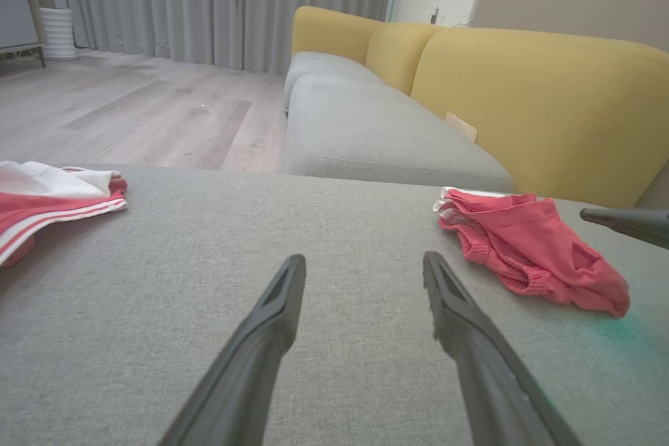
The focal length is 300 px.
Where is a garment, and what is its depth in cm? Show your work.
Pixel: (518, 239)
Opposite edges: (522, 294), (545, 199)
Size in the image = √((545 - 522)² + (294 - 199)²) = 98 px
Real size ≈ 8.9 cm
Distance from the camera = focal length × real size / size in the image = 300 × 8.9 / 98 = 27.2 cm
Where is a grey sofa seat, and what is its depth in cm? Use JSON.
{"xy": [364, 135], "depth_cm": 72.2}
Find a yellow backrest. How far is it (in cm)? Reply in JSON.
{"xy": [576, 103], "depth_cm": 66.8}
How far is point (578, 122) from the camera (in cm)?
66.7
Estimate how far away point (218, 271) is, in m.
0.247
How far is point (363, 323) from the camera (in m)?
0.231
